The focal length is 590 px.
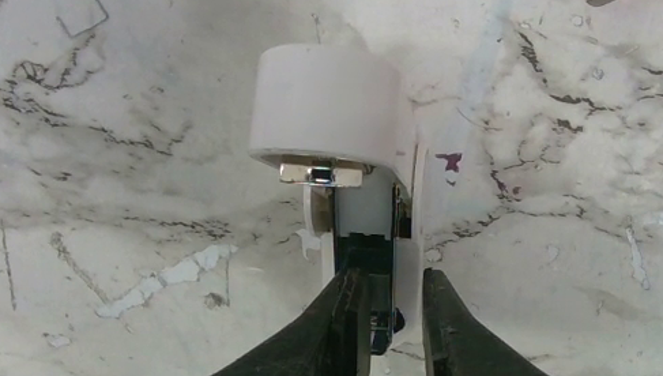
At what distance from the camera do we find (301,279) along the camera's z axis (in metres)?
0.176

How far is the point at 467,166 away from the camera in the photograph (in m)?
0.152

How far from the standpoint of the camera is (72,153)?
17.5 centimetres

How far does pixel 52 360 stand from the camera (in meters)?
0.208

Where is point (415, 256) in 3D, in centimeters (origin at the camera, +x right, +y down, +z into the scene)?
(2.3, 1.9, 16.0)

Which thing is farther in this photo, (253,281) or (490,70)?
(253,281)

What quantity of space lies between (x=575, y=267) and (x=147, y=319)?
0.131m

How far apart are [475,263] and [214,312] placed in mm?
81

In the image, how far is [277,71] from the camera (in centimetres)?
8.3

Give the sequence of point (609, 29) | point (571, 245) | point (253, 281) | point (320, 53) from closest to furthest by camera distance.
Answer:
1. point (320, 53)
2. point (609, 29)
3. point (571, 245)
4. point (253, 281)

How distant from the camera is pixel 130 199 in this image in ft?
0.581

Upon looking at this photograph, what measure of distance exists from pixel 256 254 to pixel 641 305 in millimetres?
111

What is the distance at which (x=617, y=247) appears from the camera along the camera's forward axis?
151 millimetres

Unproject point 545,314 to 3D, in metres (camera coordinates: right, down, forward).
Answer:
(0.062, 0.036, 0.163)

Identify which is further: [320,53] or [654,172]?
[654,172]

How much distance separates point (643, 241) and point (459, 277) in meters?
0.051

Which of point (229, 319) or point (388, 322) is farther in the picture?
point (229, 319)

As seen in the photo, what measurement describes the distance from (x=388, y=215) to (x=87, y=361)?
4.70 inches

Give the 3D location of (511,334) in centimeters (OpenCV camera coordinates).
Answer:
(5.3, 4.3, 16.8)

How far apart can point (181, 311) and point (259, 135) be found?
0.120m

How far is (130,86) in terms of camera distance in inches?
6.44

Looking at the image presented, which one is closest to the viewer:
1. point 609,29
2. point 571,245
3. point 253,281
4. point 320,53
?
point 320,53

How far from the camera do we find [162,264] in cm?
18.4
